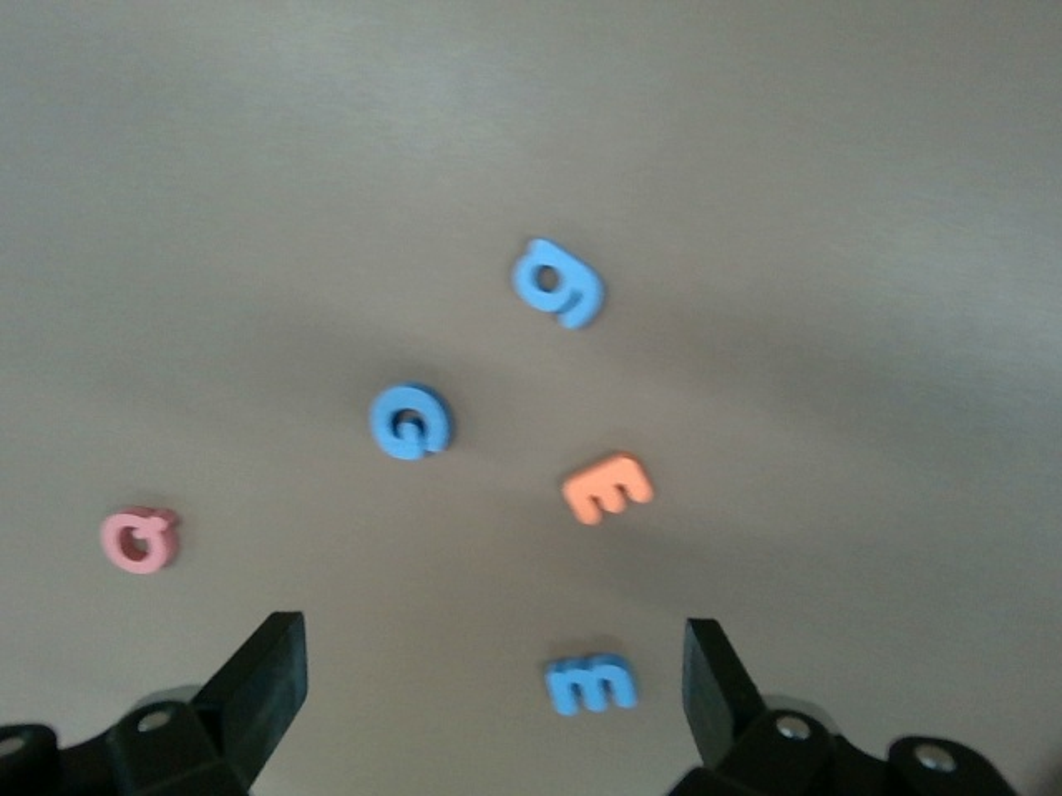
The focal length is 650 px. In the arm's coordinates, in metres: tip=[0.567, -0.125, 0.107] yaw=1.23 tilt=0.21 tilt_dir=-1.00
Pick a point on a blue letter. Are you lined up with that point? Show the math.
Blue letter: at (576, 297)
Where the gripper would land: (546, 484)
Gap right in the image ~ 0.013 m
Gap up in the image ~ 0.079 m
Image right, in the arm's axes = (cos(yaw), sin(yaw)) = (cos(1.23), sin(1.23)) = (0.334, 0.942)
Image up, in the arm's axes = (-sin(yaw), cos(yaw)) = (-0.942, 0.334)
Move = gap right * image right + gap up * image up = 0.013 * (0.334, 0.942) + 0.079 * (-0.942, 0.334) = (-0.070, 0.039) m
Target = tip + move = (0.567, -0.125) + (-0.070, 0.039) = (0.497, -0.086) m
Length of the move = sqrt((-0.070)**2 + 0.039**2) = 0.080 m
Lined up (within 0.02 m)? 0.080 >= 0.02, so no
